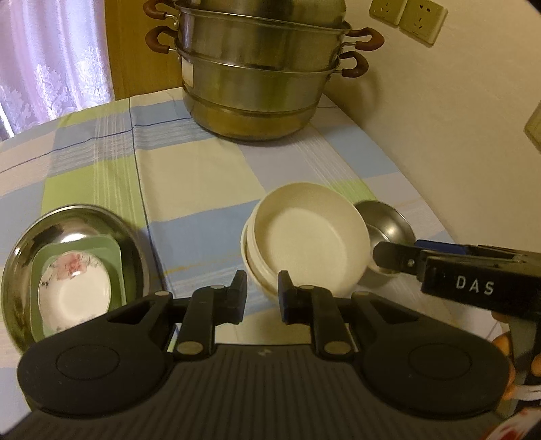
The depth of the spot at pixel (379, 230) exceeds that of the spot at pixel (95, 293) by 11.4 centimeters.
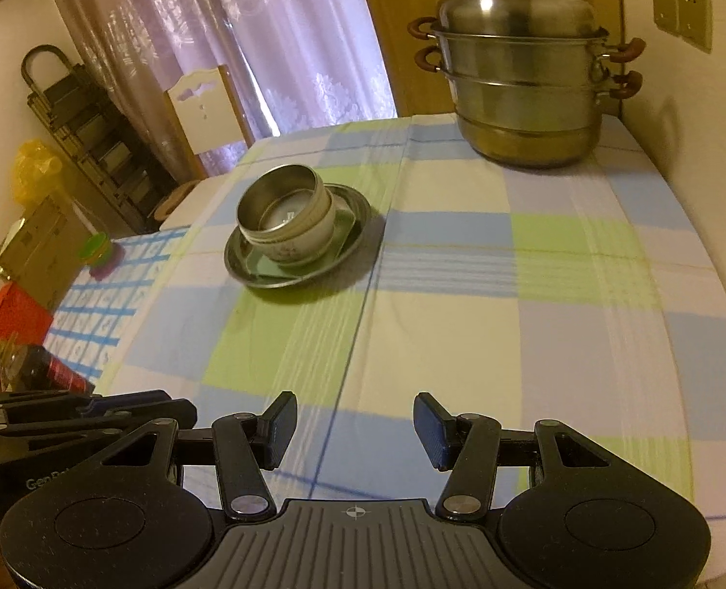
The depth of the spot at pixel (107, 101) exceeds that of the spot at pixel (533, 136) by 122.1 centimeters.
